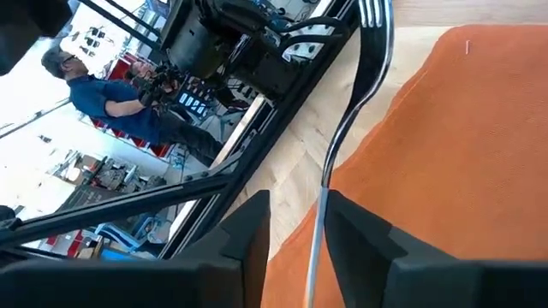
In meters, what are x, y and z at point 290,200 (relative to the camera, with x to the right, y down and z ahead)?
(0.015, 0.040, 0.238)

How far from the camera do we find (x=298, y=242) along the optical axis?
0.190 metres

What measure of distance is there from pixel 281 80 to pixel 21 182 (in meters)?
3.231

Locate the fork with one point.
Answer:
(347, 128)

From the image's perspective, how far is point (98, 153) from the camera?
2905 mm

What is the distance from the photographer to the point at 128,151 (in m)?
3.036

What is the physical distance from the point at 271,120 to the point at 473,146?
0.714ft

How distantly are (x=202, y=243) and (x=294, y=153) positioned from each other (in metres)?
0.211

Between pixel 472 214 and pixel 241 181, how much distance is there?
26.2 cm

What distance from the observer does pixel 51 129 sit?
2.748 meters

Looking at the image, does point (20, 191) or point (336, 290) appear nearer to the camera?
point (336, 290)

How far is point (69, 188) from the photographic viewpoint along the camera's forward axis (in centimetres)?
267.8

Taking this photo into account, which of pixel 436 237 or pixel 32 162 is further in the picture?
pixel 32 162

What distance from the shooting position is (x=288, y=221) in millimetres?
225

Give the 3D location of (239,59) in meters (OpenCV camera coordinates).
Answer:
(-0.036, -0.101, 0.297)

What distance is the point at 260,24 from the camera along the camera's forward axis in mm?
288

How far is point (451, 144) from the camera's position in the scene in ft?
0.415
